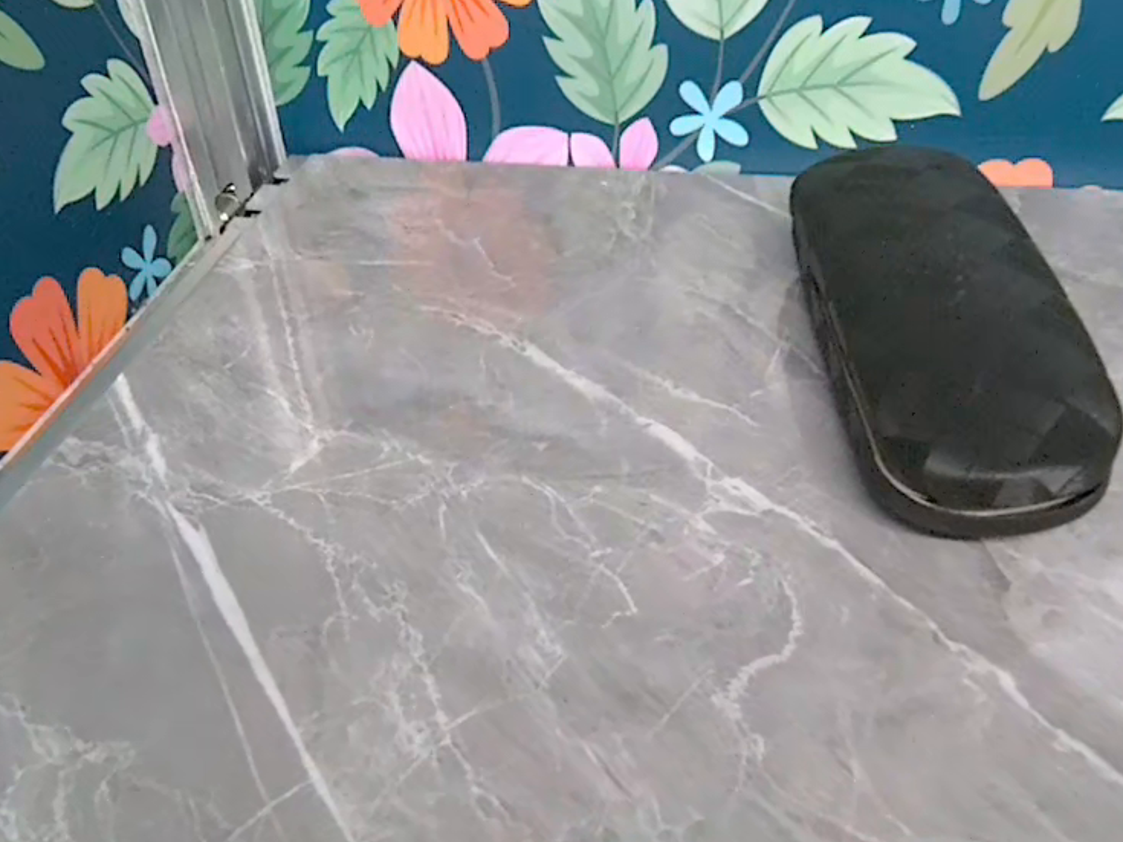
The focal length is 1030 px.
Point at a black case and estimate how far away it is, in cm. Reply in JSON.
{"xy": [963, 361], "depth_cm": 25.5}
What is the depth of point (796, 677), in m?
0.234
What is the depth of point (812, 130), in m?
0.423
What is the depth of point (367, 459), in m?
0.300
